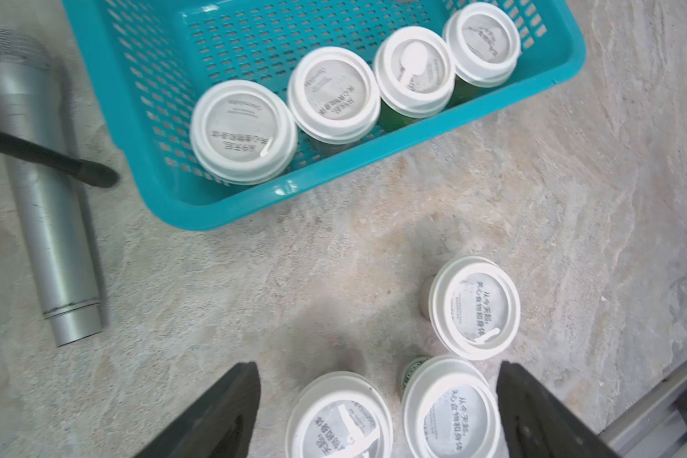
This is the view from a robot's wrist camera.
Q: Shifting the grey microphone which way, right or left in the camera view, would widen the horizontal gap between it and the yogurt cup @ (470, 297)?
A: left
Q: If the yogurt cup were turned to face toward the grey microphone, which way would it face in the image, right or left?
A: left
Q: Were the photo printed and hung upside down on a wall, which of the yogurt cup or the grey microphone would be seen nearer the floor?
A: the grey microphone
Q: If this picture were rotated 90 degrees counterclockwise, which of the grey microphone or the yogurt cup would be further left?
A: the grey microphone
